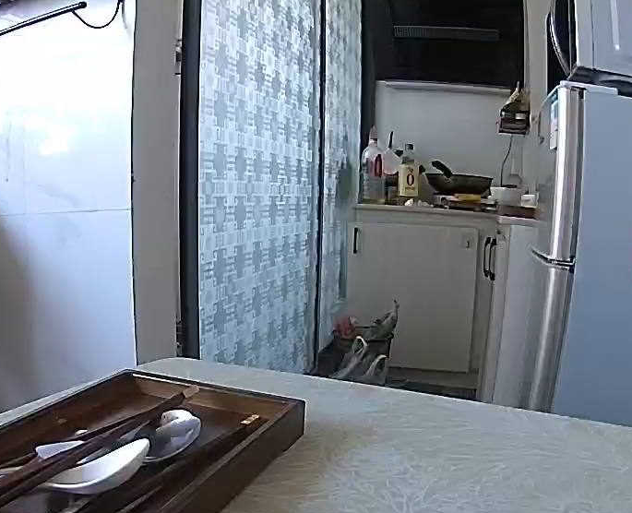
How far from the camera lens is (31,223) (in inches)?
35.66

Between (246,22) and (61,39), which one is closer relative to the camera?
(61,39)

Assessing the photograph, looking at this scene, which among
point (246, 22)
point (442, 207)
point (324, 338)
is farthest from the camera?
point (442, 207)

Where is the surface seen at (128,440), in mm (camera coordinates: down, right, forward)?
(121, -126, 351)

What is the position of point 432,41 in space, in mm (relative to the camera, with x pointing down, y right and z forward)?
(-1050, 561, 2567)

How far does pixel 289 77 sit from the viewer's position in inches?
63.93

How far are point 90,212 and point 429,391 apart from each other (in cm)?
167.5

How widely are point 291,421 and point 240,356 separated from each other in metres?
0.994

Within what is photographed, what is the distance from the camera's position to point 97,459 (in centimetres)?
29.8

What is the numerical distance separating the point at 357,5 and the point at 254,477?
2476 mm

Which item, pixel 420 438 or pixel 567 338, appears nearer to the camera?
pixel 420 438

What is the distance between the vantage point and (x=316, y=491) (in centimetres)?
34.5

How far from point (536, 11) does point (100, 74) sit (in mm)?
1924

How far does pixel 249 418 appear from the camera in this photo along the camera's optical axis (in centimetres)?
42.2

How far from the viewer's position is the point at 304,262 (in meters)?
1.855

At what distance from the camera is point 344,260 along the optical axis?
2321 millimetres

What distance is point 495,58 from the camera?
247.6 cm

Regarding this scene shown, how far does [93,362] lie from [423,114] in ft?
7.109

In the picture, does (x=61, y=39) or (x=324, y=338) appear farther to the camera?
(x=324, y=338)

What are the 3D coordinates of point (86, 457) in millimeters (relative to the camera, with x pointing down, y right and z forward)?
(118, -140, 308)

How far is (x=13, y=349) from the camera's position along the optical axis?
0.951 m

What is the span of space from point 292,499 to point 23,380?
0.825 metres

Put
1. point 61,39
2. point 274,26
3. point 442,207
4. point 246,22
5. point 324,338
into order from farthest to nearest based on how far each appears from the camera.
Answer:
point 442,207 > point 324,338 > point 274,26 > point 246,22 > point 61,39
